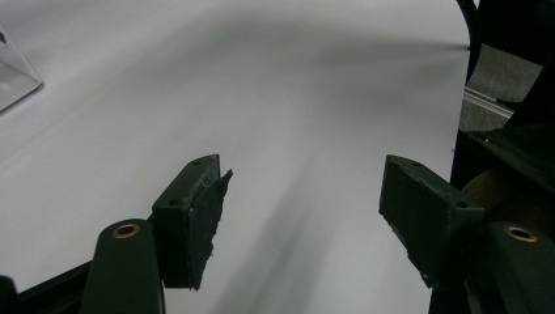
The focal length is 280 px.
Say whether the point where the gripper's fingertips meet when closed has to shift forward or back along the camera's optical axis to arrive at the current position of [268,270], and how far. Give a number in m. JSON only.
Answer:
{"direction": "forward", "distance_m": 0.047}

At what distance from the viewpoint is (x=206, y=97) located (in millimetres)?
225

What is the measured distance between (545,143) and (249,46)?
36.4 centimetres

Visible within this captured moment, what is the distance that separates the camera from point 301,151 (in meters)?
0.208

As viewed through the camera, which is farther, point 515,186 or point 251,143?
point 515,186

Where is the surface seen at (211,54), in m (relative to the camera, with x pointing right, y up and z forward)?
(-0.058, 0.092, 0.254)

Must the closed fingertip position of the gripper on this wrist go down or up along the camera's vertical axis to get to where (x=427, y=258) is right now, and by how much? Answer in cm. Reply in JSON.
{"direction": "down", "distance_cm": 2.1}

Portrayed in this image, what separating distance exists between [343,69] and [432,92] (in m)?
0.086

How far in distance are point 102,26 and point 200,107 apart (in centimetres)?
13.5

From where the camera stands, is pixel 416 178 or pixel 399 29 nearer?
pixel 416 178

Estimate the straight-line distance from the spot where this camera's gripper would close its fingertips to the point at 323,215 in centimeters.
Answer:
7.9

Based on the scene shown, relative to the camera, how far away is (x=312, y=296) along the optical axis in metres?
0.155

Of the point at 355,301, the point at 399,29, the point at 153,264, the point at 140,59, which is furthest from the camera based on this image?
the point at 399,29

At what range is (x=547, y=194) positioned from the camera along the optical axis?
0.296 m

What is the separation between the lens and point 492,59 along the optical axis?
4.792 feet

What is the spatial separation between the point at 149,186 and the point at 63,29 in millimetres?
185

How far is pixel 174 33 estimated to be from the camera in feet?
0.864

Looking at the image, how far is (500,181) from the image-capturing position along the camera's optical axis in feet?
1.079

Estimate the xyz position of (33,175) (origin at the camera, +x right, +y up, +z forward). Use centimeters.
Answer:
(-15.0, -1.2, 17.3)

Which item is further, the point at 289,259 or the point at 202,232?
the point at 289,259

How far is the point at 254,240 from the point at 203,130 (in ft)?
0.292

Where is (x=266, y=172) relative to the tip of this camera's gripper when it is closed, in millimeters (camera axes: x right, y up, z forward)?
(-17, -4, 82)

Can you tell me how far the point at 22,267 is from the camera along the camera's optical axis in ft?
0.479

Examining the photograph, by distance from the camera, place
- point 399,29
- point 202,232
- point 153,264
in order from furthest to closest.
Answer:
point 399,29 → point 202,232 → point 153,264

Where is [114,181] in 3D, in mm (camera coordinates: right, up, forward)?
(-102, -16, 178)

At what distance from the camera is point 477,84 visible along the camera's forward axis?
4.374ft

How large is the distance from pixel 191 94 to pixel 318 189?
0.124 meters
